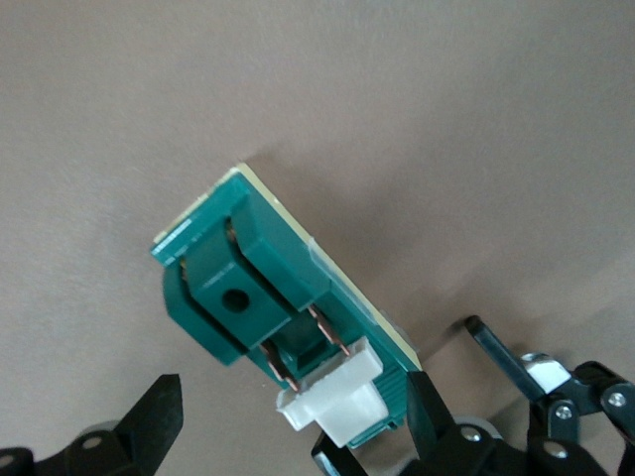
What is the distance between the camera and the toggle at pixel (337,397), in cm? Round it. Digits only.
13
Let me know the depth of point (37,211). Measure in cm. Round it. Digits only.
16
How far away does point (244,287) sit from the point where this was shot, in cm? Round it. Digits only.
11
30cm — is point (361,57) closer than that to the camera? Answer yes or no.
yes
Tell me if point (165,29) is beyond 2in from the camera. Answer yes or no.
yes
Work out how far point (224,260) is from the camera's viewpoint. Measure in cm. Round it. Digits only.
12
